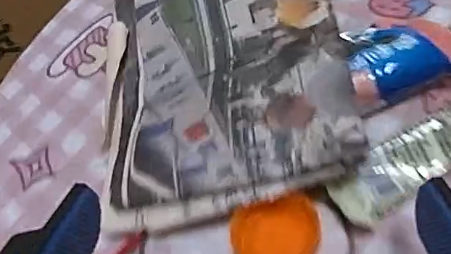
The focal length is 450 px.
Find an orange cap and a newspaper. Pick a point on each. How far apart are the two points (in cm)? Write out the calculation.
Orange cap: at (276, 230), depth ≈ 14.1 cm
Newspaper: at (231, 83), depth ≈ 16.4 cm
Offset across the image ≈ 5.0 cm
Depth offset = 16.4 - 14.1 = 2.3 cm
Total distance = √(offset across the image² + depth offset²) = √(5.0² + 2.3²) = 5.5 cm
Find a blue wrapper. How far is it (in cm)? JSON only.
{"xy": [394, 59], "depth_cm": 16.5}
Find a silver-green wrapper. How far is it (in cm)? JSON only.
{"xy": [427, 156], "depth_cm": 14.8}
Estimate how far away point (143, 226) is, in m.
0.149
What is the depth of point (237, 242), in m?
0.140
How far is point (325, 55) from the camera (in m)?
0.160
